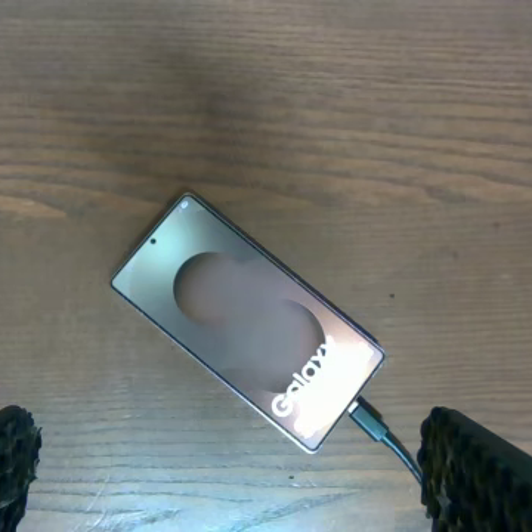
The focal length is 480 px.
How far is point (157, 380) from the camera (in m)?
0.291
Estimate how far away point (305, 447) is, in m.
0.285
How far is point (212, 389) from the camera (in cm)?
29.3
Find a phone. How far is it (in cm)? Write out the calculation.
Location: (217, 293)
Endpoints: (145, 235), (350, 402)
Size in the image = sqrt((350 - 145)**2 + (402 - 235)**2) = 264 px
True size ~ 16.1 cm
Depth = focal length * true size / size in the image = 480 * 16.1 / 264 = 29.3 cm
